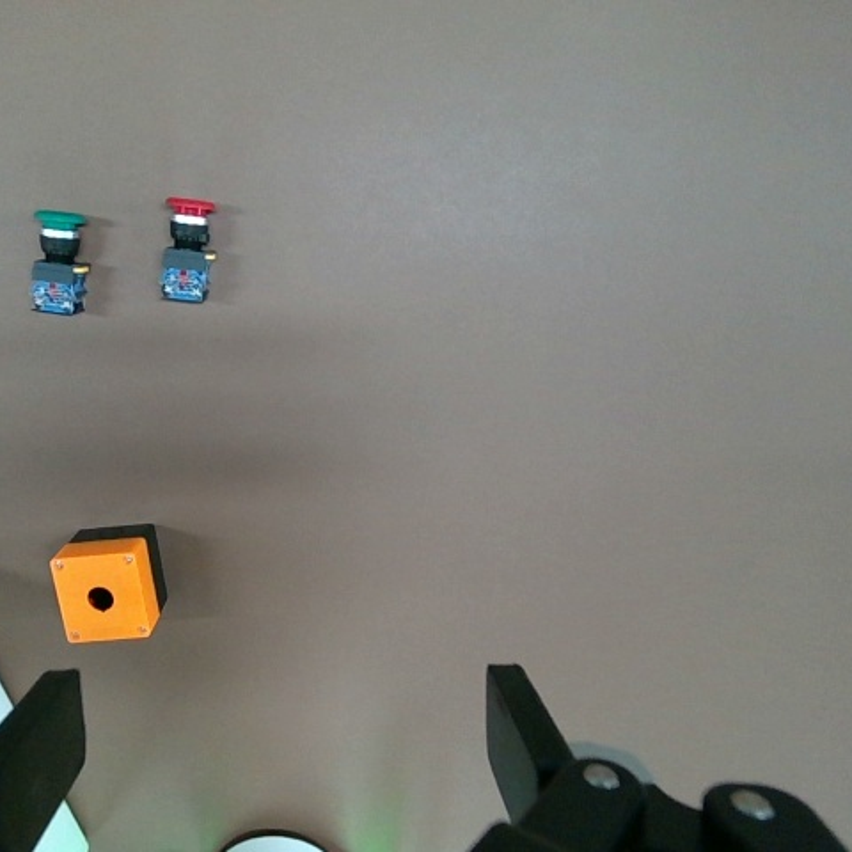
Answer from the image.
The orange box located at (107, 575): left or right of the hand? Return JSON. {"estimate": "left"}
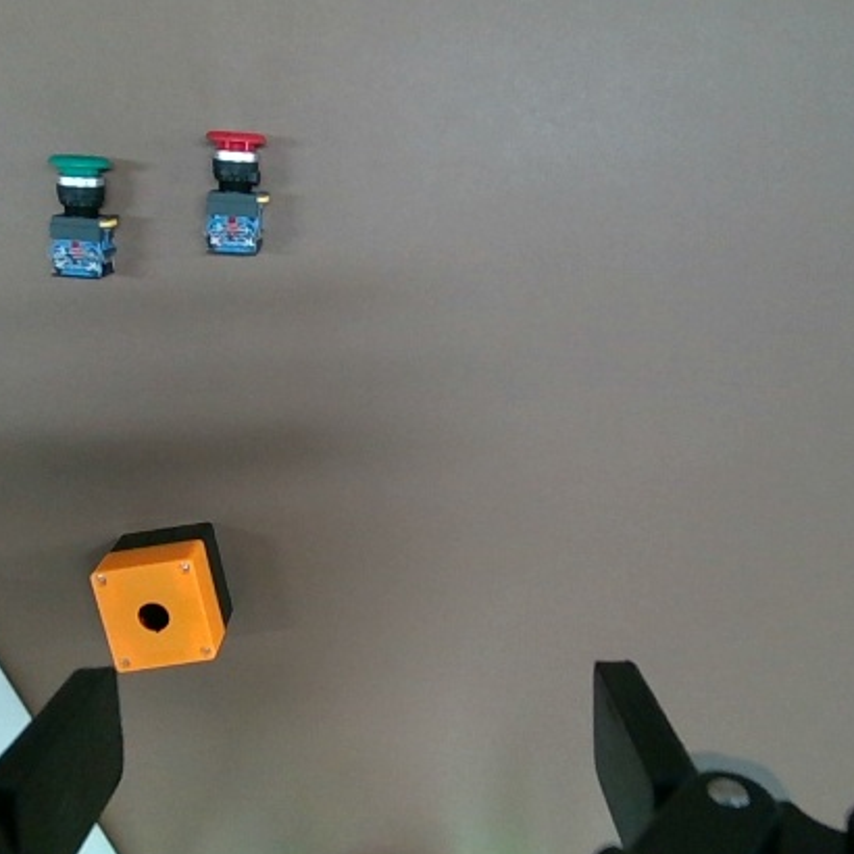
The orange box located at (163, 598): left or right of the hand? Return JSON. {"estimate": "left"}
